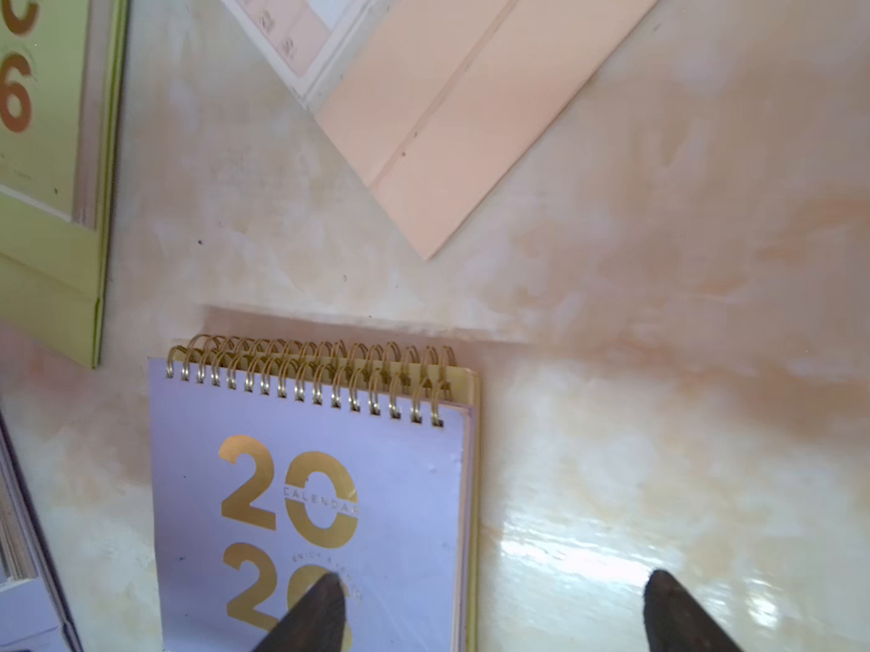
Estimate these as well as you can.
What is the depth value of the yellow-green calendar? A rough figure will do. Approximately 22 centimetres.
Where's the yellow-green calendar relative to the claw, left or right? I'm going with left.
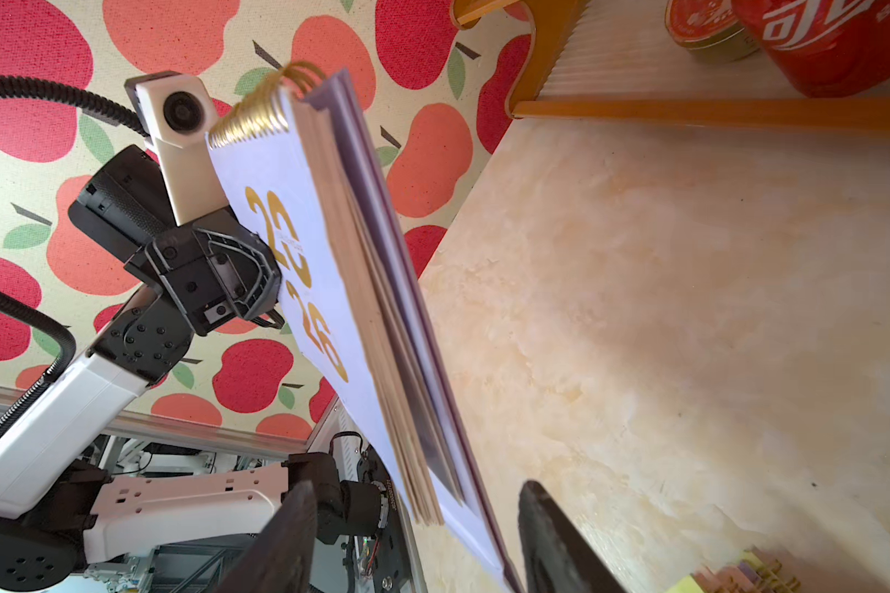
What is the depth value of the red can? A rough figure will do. Approximately 21 centimetres.
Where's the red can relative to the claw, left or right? I'm going with right.
